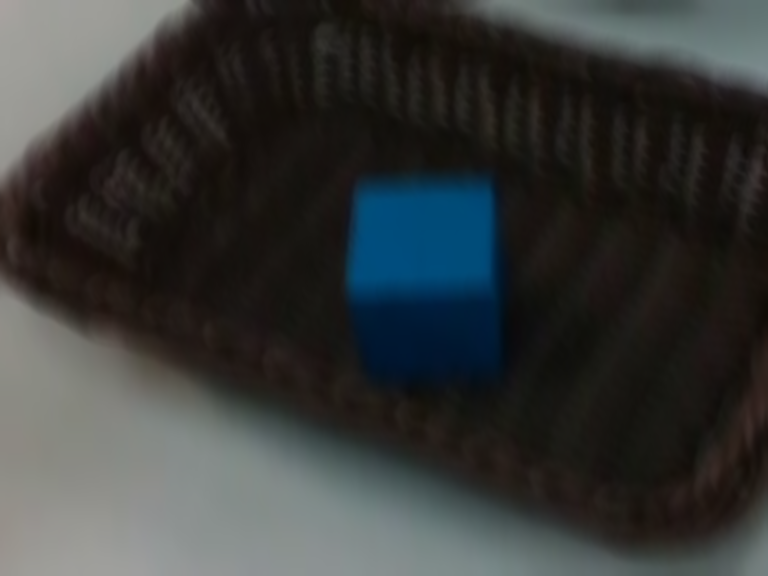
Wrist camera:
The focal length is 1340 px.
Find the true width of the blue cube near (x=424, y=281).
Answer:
5.1 centimetres
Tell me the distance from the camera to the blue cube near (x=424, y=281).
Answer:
44.4 centimetres
